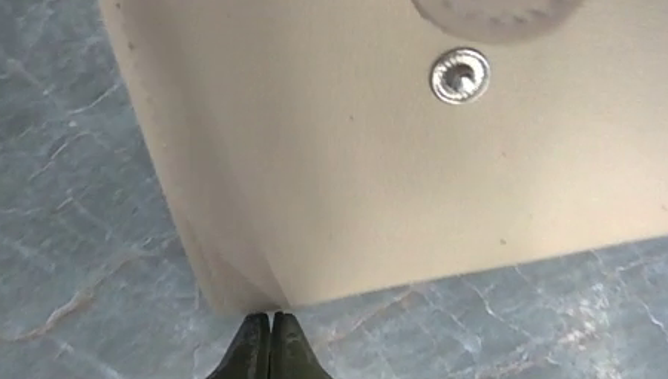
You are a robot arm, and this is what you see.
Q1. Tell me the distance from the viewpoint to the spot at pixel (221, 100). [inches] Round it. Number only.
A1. 4

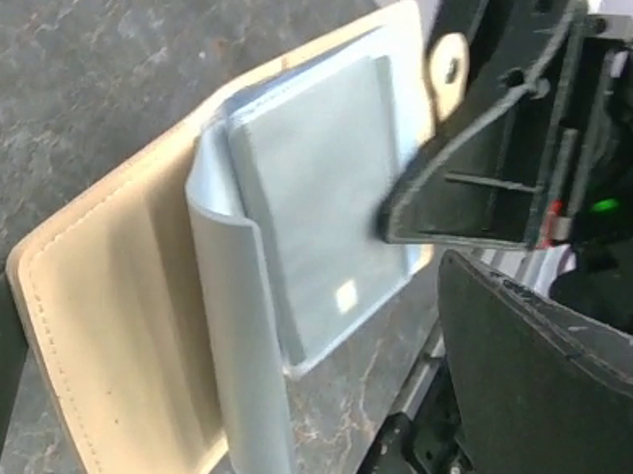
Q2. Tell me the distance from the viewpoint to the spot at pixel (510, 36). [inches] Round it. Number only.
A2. 10

